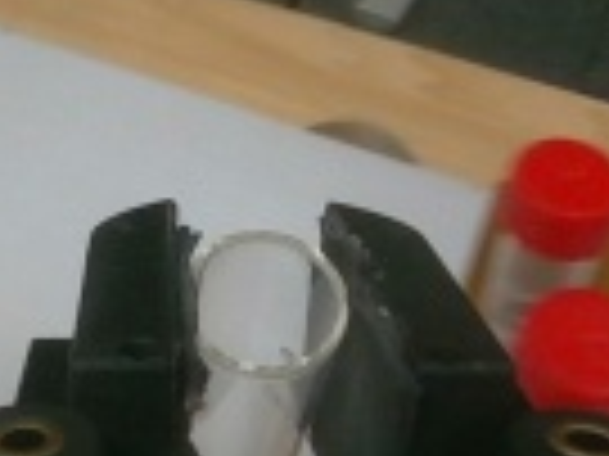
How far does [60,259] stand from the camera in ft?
1.05

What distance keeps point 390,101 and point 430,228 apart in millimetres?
94

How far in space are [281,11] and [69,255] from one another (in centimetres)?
19.2

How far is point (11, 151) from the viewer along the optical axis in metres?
0.35

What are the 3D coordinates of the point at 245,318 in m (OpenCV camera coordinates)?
(-0.005, 0.008, 0.085)

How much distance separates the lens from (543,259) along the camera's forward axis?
18.0 cm

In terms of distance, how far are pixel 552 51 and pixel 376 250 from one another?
58.80 inches

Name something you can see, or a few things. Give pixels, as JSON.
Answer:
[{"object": "uncapped glass test tube", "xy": [250, 376]}]

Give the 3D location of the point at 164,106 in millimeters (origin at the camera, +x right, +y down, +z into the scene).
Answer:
(-55, -47, 378)

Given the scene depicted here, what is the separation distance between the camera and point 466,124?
0.42 meters

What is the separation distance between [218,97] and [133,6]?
0.250 ft

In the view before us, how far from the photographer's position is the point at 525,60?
1.49 meters

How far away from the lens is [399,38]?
1496mm

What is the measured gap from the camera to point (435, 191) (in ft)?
1.19

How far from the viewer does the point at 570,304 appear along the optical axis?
0.514 ft
